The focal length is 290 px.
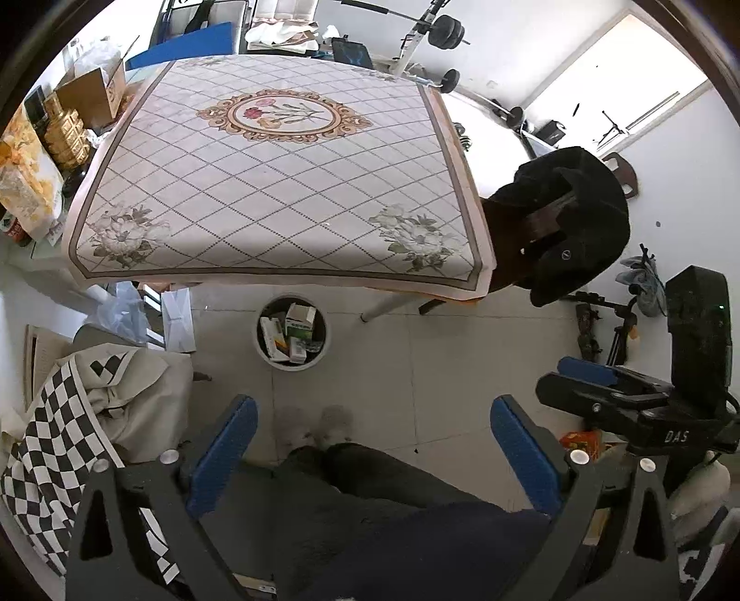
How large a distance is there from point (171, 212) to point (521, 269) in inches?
49.28

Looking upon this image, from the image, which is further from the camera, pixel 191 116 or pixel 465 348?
pixel 465 348

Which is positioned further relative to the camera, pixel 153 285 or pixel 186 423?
pixel 153 285

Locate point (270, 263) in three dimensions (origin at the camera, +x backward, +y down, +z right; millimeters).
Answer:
(-436, -81, -167)

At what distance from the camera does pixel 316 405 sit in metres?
1.077

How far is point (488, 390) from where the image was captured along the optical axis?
1.370 meters

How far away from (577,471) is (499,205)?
1.289 metres

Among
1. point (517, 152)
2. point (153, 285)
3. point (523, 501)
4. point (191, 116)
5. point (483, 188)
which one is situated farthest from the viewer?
point (517, 152)

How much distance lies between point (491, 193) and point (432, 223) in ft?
5.488

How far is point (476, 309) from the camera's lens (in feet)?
4.814

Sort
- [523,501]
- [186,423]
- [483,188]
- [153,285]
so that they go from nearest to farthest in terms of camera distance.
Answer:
1. [186,423]
2. [153,285]
3. [523,501]
4. [483,188]

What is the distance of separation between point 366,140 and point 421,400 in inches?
41.77

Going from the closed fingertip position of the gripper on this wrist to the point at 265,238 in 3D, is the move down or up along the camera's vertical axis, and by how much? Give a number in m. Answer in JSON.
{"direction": "up", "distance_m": 0.154}

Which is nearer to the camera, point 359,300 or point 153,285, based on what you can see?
point 153,285

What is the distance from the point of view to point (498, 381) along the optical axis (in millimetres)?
1406

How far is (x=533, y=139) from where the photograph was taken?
2392mm

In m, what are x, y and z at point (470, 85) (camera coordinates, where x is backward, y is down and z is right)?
(-2.146, -2.420, 1.033)

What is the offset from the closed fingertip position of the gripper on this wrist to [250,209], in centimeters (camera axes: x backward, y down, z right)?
(-28.9, -20.8, -20.4)

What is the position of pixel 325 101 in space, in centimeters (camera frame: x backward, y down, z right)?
(-54.6, -52.2, -11.7)

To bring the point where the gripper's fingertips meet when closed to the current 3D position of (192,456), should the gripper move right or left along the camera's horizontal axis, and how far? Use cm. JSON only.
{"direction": "left", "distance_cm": 5.7}

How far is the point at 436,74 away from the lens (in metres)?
2.008

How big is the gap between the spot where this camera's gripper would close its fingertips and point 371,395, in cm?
107.7

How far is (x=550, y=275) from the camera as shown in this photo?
100.9 centimetres

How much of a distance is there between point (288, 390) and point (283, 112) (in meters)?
0.948

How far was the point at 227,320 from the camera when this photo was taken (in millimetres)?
1040

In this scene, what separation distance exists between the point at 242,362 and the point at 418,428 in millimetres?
808

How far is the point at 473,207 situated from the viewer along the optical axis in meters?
0.602
